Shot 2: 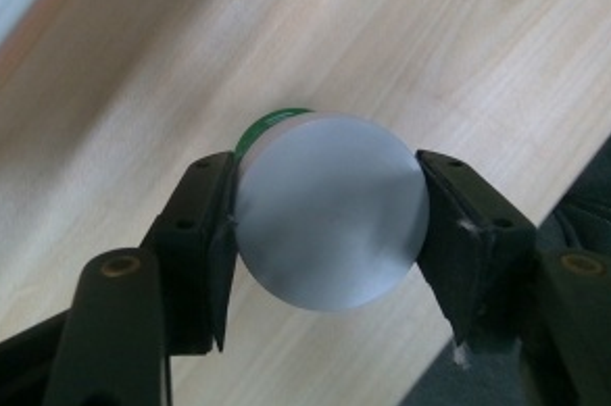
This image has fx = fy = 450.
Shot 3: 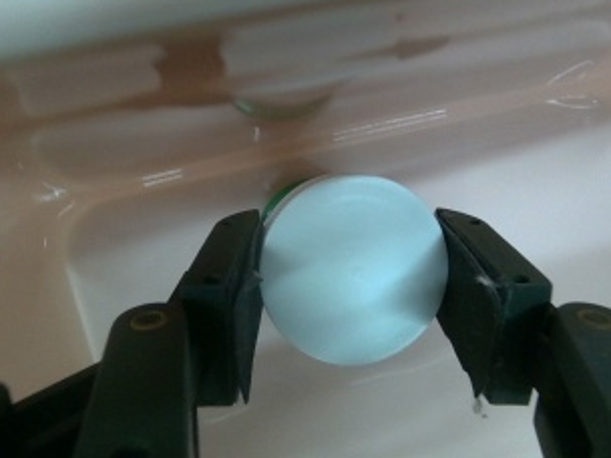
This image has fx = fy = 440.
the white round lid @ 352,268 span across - 3.9 cm
